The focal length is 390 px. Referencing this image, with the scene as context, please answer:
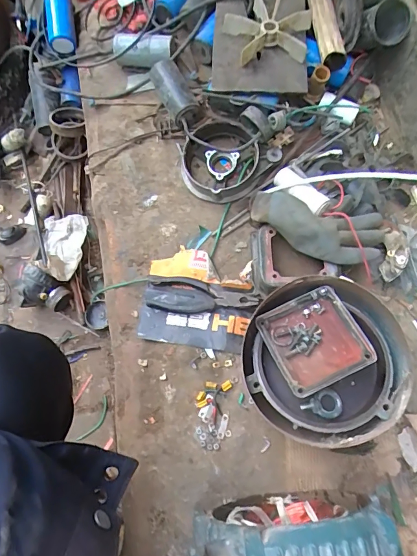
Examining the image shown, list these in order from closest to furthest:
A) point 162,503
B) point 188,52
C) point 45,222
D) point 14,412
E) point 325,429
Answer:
point 14,412
point 325,429
point 162,503
point 188,52
point 45,222

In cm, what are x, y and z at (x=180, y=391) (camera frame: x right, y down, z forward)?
(-3.9, 15.8, 54.2)

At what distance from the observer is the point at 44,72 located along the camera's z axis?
2.885 ft

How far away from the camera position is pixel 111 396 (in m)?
0.70

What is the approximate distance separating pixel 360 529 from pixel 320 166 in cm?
49.5

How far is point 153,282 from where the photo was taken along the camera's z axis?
1.977 feet

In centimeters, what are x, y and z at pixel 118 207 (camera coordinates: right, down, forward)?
(-15.2, -11.9, 66.1)

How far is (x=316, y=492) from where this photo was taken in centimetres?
46.7

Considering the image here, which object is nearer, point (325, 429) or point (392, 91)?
point (325, 429)

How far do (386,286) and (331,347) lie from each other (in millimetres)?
159

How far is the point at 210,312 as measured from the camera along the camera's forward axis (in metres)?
0.57

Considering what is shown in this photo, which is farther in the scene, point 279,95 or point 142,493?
point 279,95

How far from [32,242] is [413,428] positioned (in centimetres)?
75.4

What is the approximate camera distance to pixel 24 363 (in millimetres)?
316

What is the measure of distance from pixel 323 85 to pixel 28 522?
0.69m

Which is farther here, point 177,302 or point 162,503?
point 177,302

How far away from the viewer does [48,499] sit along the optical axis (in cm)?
23.8

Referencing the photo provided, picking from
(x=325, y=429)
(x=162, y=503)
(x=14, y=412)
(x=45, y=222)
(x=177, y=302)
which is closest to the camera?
(x=14, y=412)

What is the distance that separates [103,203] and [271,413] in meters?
0.43

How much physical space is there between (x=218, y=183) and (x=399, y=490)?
496mm

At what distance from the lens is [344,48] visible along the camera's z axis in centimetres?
62.0

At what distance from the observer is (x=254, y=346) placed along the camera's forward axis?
19.32 inches

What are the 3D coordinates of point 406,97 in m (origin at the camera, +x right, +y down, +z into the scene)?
(0.312, -0.284, 0.614)
